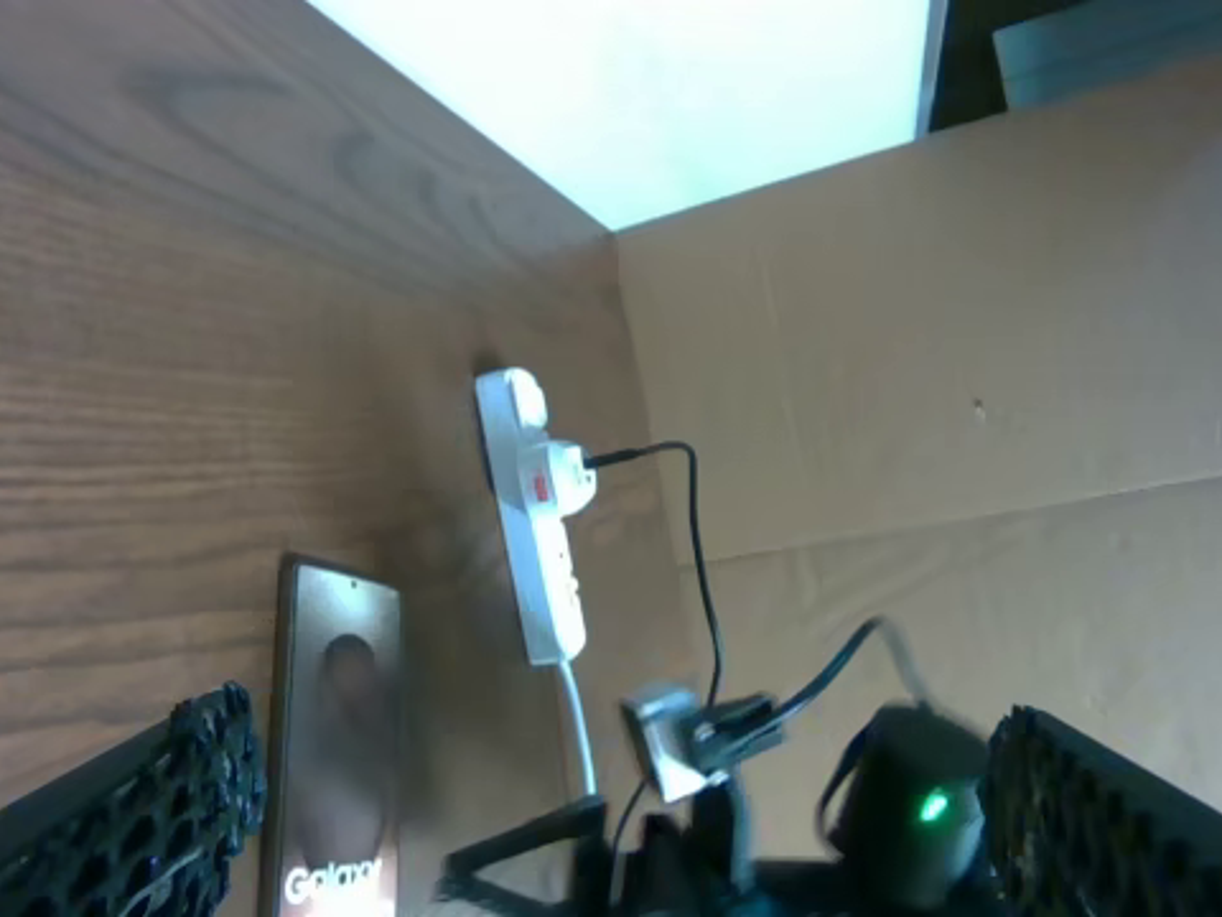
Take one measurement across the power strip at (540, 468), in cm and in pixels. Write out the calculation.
Actual size ~ 20.1 cm
Endpoints: (521, 371), (578, 650)
Size in the image = sqrt((578 - 521)**2 + (650 - 371)**2) = 285 px
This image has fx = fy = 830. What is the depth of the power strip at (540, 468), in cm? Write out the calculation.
Distance from the camera = focal length * actual size / size in the image = 830 * 20.1 / 285 = 58.5 cm
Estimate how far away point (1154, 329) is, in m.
0.807
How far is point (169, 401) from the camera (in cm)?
31.8
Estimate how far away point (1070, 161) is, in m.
0.825
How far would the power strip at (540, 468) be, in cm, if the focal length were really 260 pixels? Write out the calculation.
Distance from the camera = focal length * actual size / size in the image = 260 * 20.1 / 285 = 18.3 cm
